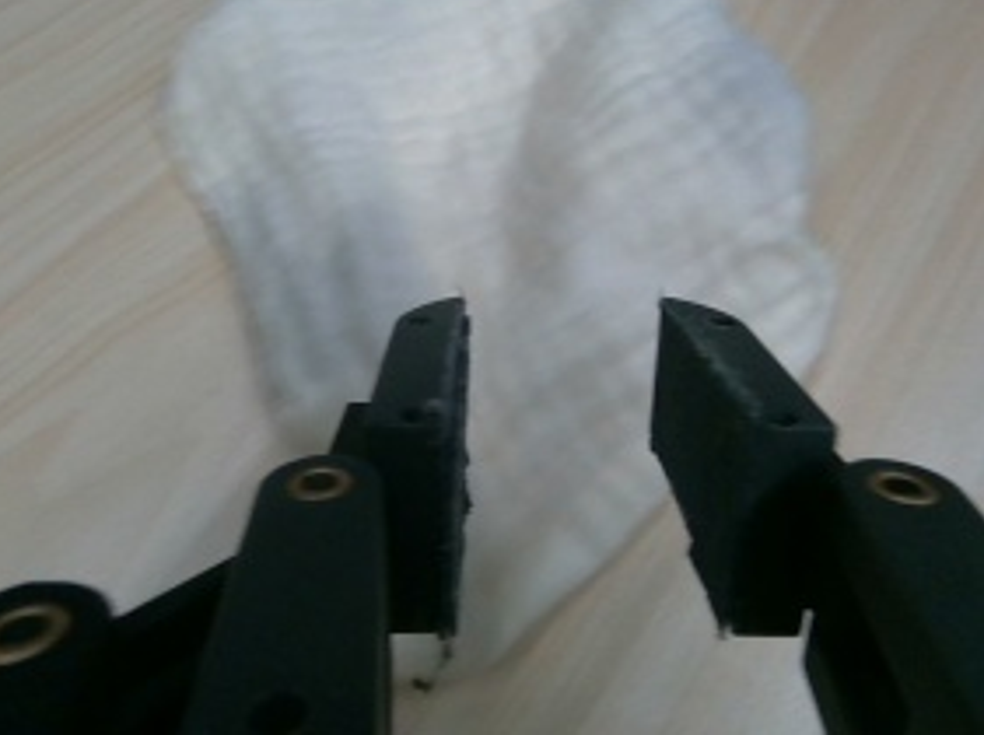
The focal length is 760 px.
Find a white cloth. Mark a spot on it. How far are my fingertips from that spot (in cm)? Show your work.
Where the fingertips would meet: pixel (562, 365), depth ≈ 11.4 cm
White cloth: pixel (484, 113), depth ≈ 19.3 cm
Ahead = object depth − fingertip depth = 19.3 − 11.4 = 7.9 cm
Right of the fingertips ≈ -1.3 cm
Down from the fingertips ≈ -5.9 cm
Distance = √(ahead² + right² + down²) = √(7.9² + (-1.3)² + (-5.9)²) = 9.9 cm
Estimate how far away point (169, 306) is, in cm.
16.3
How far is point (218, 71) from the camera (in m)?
0.195
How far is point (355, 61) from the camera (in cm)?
19.9
